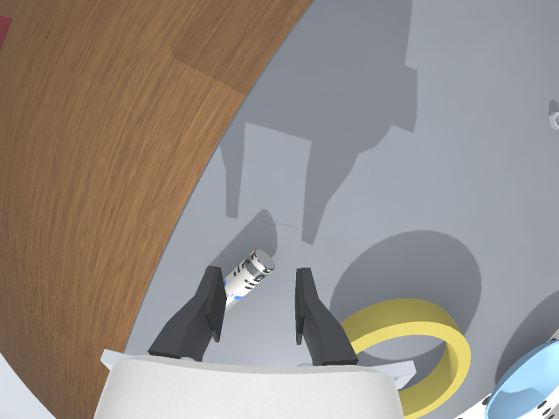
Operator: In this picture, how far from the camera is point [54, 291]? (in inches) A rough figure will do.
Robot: It's about 46 inches away.
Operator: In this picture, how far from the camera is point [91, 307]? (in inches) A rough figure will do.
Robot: It's about 43 inches away.
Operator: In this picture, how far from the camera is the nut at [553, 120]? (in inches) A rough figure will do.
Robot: It's about 4 inches away.
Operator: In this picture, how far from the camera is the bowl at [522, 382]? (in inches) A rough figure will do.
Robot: It's about 5 inches away.
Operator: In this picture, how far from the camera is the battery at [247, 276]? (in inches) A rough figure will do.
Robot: It's about 5 inches away.
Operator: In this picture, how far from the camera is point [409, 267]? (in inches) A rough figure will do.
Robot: It's about 5 inches away.
